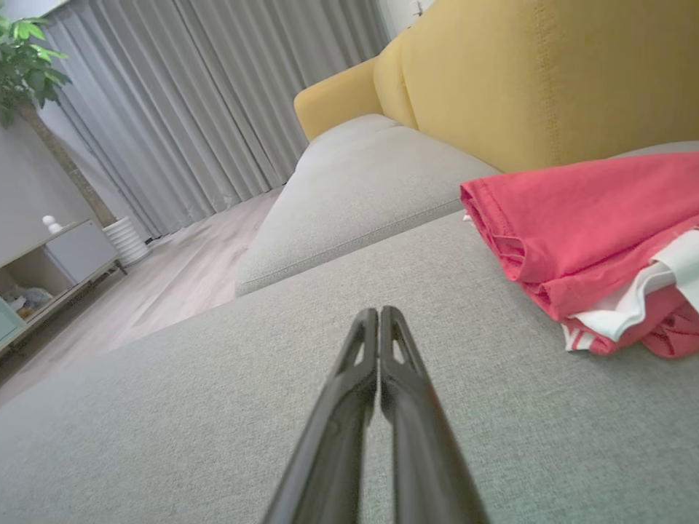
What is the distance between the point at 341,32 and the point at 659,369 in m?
3.722

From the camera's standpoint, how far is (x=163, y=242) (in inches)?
137.71

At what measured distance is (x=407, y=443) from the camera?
6.1cm

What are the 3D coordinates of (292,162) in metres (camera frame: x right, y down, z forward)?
(-0.555, -0.971, 3.665)

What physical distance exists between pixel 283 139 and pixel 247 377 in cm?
358.4

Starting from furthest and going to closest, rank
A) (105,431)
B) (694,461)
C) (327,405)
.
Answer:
(105,431)
(694,461)
(327,405)

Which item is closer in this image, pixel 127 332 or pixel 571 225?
pixel 571 225

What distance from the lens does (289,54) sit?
3.318m

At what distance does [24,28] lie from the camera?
2625 mm

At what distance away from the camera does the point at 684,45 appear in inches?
17.74

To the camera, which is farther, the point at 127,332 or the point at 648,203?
the point at 127,332

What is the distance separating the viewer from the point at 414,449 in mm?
60

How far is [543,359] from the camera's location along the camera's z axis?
7.50 inches

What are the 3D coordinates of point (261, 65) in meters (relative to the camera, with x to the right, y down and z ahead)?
(-0.766, -1.731, 3.344)

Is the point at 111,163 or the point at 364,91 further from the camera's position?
the point at 111,163

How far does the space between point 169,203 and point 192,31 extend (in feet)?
5.092

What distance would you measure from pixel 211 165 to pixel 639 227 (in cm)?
389.7

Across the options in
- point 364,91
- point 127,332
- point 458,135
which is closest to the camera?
point 458,135

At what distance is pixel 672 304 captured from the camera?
0.162 metres

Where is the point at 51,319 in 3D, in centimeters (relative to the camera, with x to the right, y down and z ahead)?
(-215.9, 41.7, 267.1)

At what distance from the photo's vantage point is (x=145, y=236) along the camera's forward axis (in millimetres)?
3912

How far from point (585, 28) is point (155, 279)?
8.287 feet
